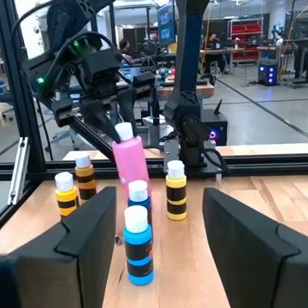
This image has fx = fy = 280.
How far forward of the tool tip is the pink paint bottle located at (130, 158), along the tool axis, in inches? That'd be 12.2 in.
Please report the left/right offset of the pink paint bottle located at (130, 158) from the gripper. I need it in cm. Roughly 2.1 cm to the left.
